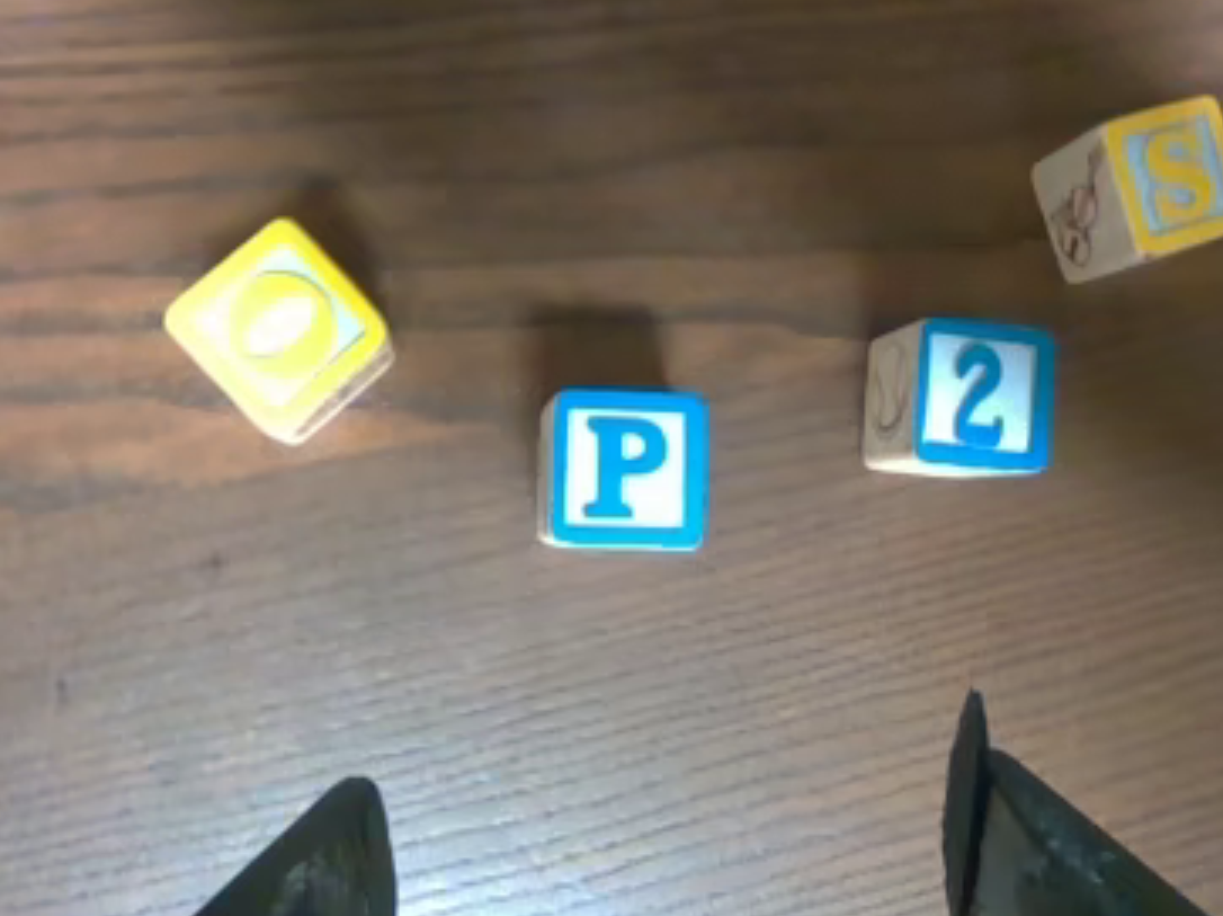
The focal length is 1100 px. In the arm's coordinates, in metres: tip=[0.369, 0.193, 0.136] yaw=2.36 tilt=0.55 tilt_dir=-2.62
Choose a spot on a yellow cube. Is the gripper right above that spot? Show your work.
Yellow cube: at (278, 322)
Going straight down, the gripper lands at: (545, 699)
Error right in the picture: about -0.051 m
Error up in the picture: about 0.072 m
Picture right, in the arm's axes = (cos(yaw), sin(yaw)) = (cos(2.36), sin(2.36)) = (-0.710, 0.704)
Picture up, in the arm's axes = (-sin(yaw), cos(yaw)) = (-0.704, -0.710)
Move = error right * picture right + error up * picture up = -0.051 * (-0.710, 0.704) + 0.072 * (-0.704, -0.710) = (-0.014, -0.087) m
Goal = tip + move = (0.369, 0.193) + (-0.014, -0.087) = (0.355, 0.106) m
Length of the move = sqrt((-0.014)^2 + (-0.087)^2) = 0.088 m
Lined up (within 0.02 m)? 0.088 >= 0.02, so no
